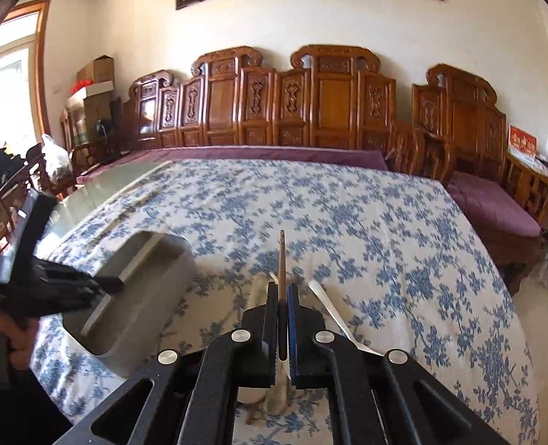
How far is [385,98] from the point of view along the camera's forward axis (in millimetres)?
1082

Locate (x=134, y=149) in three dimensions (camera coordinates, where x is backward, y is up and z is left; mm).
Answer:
(-1697, 638, 1203)

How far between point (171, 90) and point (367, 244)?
5.773 feet

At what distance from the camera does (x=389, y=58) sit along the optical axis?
1.00 metres

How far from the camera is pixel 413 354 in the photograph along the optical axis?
0.660ft

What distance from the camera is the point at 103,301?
19.7 cm

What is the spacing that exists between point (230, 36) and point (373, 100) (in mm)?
1029

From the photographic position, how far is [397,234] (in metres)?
0.40

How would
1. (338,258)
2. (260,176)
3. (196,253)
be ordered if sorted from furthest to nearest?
(260,176) → (196,253) → (338,258)

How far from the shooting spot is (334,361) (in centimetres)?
6.3

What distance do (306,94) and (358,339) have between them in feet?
4.34

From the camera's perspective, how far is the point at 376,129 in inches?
45.55

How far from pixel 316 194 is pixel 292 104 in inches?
37.70

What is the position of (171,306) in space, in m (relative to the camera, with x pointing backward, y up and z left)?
(-0.270, -0.107, 0.134)

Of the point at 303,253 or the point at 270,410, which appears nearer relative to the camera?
the point at 270,410

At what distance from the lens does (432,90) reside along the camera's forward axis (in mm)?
961

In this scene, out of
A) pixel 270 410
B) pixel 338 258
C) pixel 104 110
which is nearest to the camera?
pixel 270 410

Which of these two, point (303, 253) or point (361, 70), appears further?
point (361, 70)

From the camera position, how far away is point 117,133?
1615 mm

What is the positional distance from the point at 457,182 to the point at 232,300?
1078mm

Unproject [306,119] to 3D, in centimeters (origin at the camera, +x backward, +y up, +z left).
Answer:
(-126.1, 60.1, -18.2)

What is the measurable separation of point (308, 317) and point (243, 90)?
1512 millimetres

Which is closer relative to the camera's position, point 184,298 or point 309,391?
point 309,391
